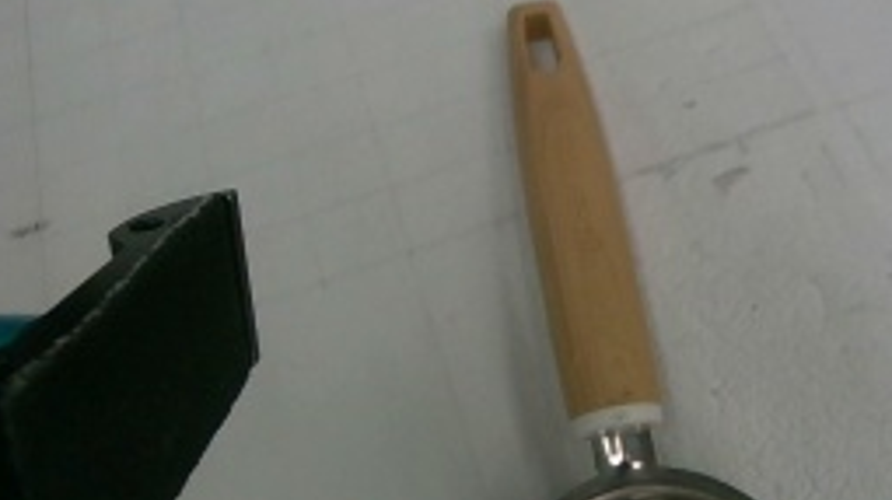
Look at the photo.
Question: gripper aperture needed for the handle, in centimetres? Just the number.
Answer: 2.1

